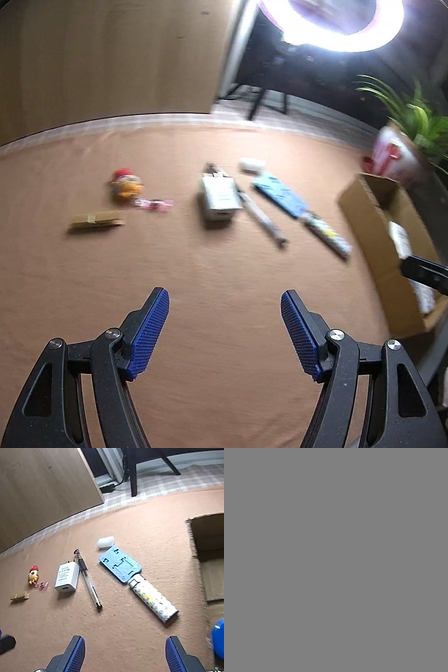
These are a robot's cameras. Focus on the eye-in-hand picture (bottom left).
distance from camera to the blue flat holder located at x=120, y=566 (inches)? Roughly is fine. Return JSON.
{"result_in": 11}
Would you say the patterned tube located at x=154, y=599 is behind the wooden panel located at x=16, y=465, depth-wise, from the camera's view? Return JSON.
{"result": false}
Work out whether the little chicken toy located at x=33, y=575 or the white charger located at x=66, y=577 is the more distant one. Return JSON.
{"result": "little chicken toy"}
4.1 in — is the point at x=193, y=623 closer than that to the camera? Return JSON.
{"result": false}
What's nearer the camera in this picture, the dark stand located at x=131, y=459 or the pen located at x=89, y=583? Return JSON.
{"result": "pen"}
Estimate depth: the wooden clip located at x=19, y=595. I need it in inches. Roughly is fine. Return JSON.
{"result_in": 14}
